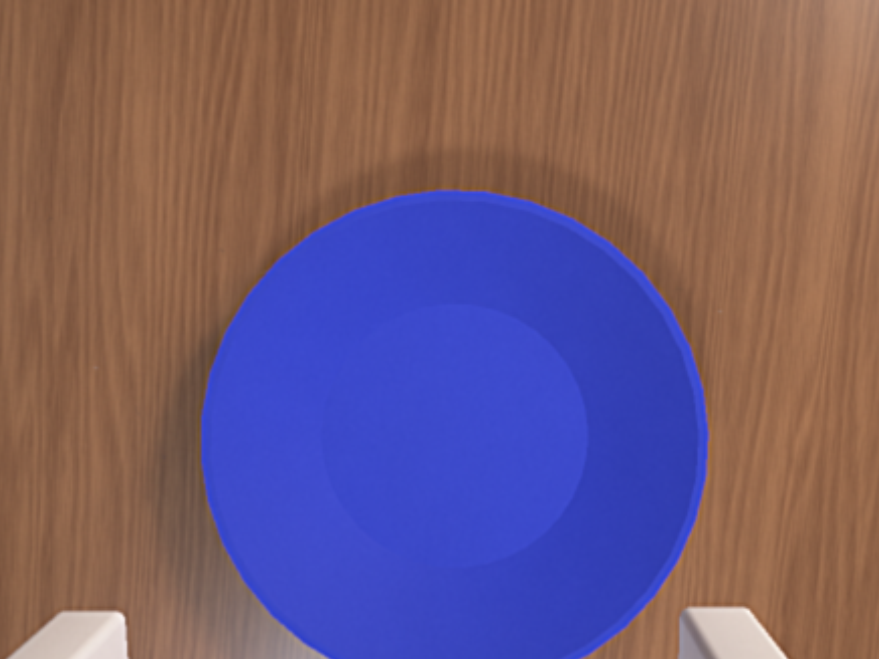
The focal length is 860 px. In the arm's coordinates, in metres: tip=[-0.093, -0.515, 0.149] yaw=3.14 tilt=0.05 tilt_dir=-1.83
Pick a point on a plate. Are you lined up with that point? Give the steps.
Plate: at (454, 442)
Where the gripper would land: (435, 442)
Error right in the image ≈ 0.006 m
Error up in the image ≈ 0.000 m
Image right, in the arm's axes = (cos(yaw), sin(yaw)) = (cos(3.14), sin(3.14)) = (-1.000, 0.002)
Image up, in the arm's axes = (-sin(yaw), cos(yaw)) = (-0.002, -1.000)
Move = error right · image right + error up · image up = 0.006 · (-1.000, 0.002) + 0.000 · (-0.002, -1.000) = (-0.006, 0.000) m
Goal = tip + move = (-0.093, -0.515) + (-0.006, 0.000) = (-0.099, -0.515) m
Length of the move = √((-0.006)² + 0.000²) = 0.006 m
Lined up (within 0.02 m)? 0.006 < 0.02, so yes
